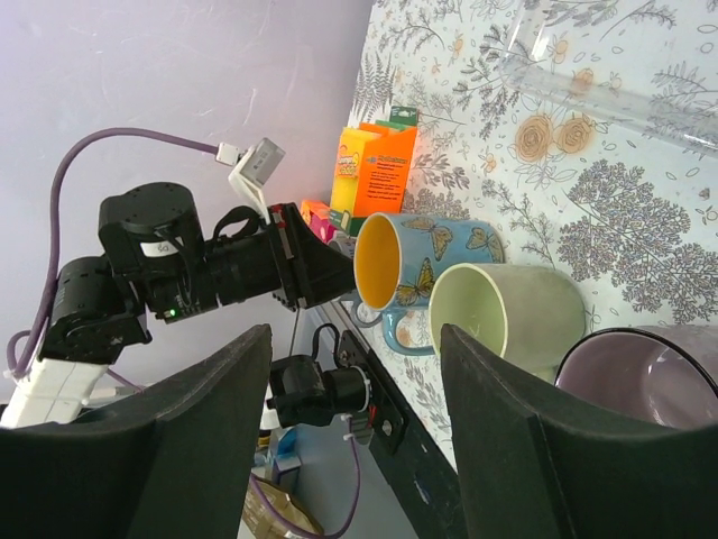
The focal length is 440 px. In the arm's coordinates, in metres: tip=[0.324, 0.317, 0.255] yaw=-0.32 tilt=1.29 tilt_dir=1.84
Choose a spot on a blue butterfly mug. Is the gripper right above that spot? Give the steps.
Blue butterfly mug: at (402, 253)
Where the gripper would land: (638, 320)
Gap right in the picture ≈ -0.163 m
Gap up in the picture ≈ 0.048 m
Picture right, in the arm's axes = (cos(yaw), sin(yaw)) = (cos(-0.32), sin(-0.32)) = (0.949, -0.315)
Picture up, in the arm's axes = (-sin(yaw), cos(yaw)) = (0.315, 0.949)
Move = gap right × picture right + gap up × picture up = -0.163 × (0.949, -0.315) + 0.048 × (0.315, 0.949) = (-0.140, 0.097) m
New position = tip + move = (0.324, 0.317) + (-0.140, 0.097) = (0.184, 0.414) m
Distance to move = √((-0.140)² + 0.097²) = 0.170 m
Lined up (within 0.02 m)? 0.170 ≥ 0.02, so no
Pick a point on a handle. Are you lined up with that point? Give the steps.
Handle: at (393, 317)
Where the gripper would land: (638, 320)
Gap right in the picture ≈ -0.211 m
Gap up in the picture ≈ -0.005 m
Picture right, in the arm's axes = (cos(yaw), sin(yaw)) = (cos(-0.32), sin(-0.32)) = (0.949, -0.315)
Picture up, in the arm's axes = (-sin(yaw), cos(yaw)) = (0.315, 0.949)
Move = gap right × picture right + gap up × picture up = -0.211 × (0.949, -0.315) + (-0.005) × (0.315, 0.949) = (-0.202, 0.062) m
New position = tip + move = (0.324, 0.317) + (-0.202, 0.062) = (0.122, 0.379) m
Distance to move = √((-0.202)² + 0.062²) = 0.211 m
Lined up (within 0.02 m)? 0.211 ≥ 0.02, so no
